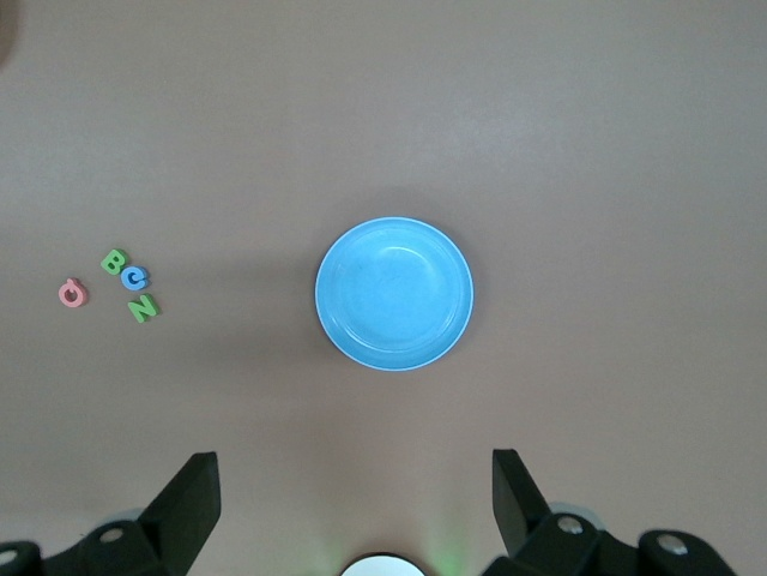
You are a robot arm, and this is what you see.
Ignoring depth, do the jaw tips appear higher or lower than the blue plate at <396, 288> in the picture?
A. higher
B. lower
B
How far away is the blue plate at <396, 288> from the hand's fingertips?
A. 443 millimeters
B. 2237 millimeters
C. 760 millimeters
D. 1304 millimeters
A
